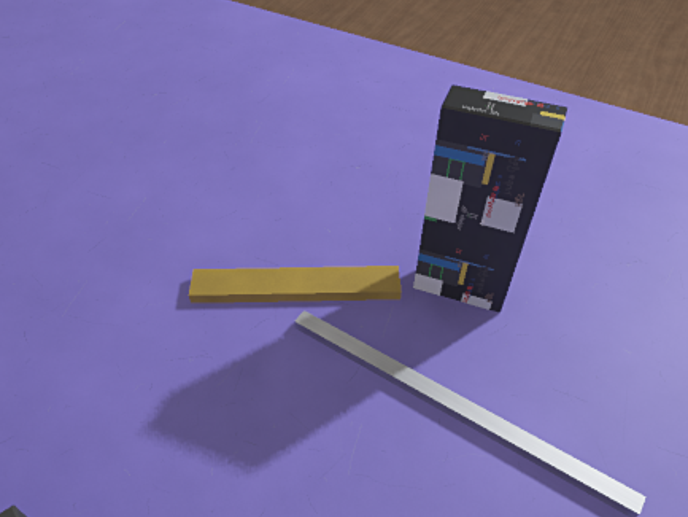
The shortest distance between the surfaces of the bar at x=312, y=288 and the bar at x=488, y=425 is 1.1 centimeters.
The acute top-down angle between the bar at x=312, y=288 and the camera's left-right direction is 2 deg.
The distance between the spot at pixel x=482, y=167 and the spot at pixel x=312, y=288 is 10.8 centimeters.
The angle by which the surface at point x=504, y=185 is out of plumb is 0 deg.
